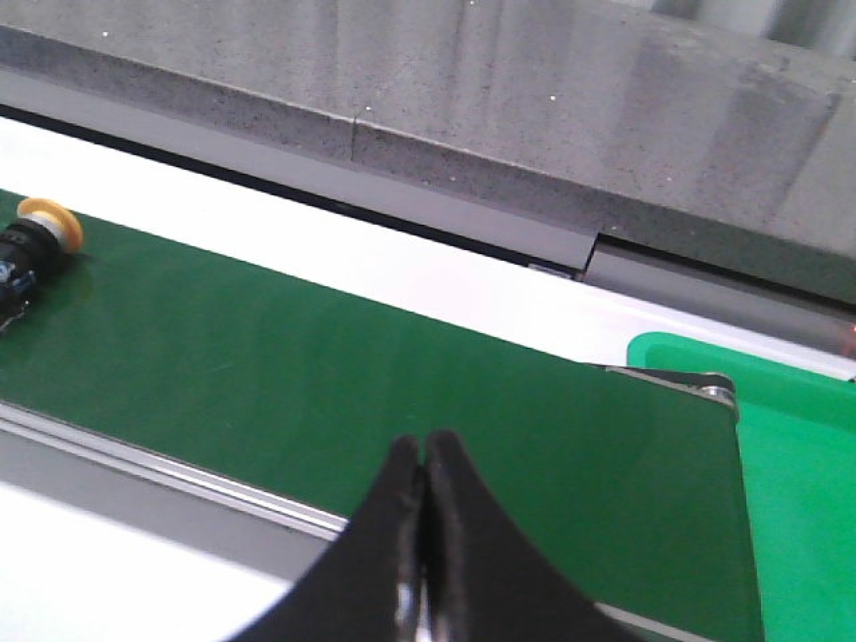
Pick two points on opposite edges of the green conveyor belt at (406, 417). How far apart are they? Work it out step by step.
True size ≈ 38.8 cm
Edges: (41, 296), (747, 531)
Size in pixels = √((747 − 41)² + (531 − 296)²) = 744 px
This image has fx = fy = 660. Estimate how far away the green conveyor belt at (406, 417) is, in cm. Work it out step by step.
Depth = focal length × true size ÷ size in pixels = 660 × 38.8 ÷ 744 = 34.4 cm
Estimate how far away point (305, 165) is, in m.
0.58
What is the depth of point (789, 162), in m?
0.62
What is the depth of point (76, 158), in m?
0.59
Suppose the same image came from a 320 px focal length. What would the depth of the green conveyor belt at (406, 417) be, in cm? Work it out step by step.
Depth = focal length × true size ÷ size in pixels = 320 × 38.8 ÷ 744 = 16.7 cm
